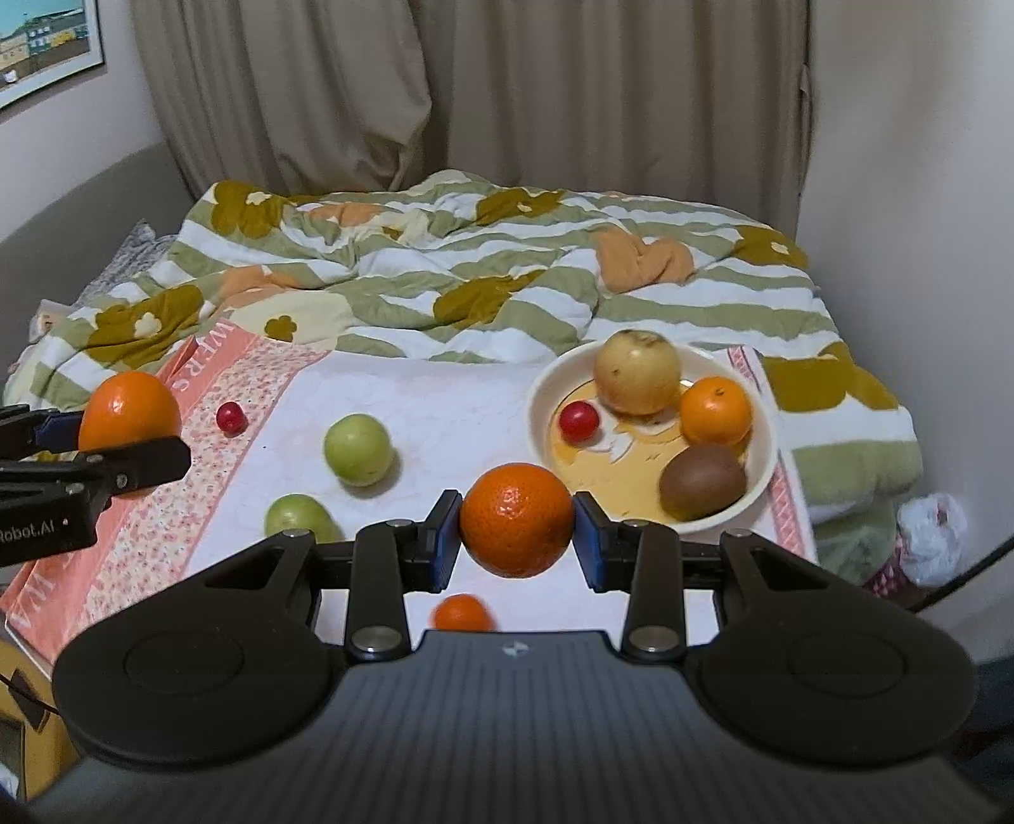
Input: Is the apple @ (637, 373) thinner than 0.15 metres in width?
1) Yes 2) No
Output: 1
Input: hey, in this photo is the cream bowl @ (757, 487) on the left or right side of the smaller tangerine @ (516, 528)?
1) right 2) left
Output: 1
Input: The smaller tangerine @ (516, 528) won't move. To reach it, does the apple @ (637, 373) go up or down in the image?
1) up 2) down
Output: 2
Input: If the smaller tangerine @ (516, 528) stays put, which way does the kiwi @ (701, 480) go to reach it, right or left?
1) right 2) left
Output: 2
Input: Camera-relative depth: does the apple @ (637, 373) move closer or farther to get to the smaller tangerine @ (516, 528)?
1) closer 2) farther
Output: 1
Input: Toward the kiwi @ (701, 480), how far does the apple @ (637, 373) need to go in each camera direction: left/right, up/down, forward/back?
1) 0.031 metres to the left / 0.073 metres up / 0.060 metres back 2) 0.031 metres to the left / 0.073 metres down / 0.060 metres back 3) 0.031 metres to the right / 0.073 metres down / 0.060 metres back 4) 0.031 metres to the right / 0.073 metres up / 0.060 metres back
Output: 3
